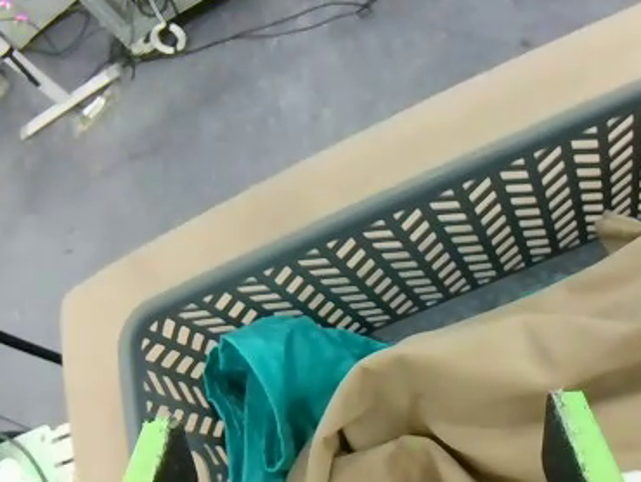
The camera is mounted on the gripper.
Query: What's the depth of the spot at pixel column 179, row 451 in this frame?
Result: 13.2 cm
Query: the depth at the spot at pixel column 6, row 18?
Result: 238.5 cm
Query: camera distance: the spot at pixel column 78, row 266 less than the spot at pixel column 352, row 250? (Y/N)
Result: N
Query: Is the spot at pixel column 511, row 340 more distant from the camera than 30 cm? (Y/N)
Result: N
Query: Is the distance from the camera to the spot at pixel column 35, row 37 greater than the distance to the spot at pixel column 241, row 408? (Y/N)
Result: Y
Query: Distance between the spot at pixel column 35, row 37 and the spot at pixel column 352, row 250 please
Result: 281.3 cm
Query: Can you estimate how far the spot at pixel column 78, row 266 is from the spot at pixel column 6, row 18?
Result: 132.8 cm
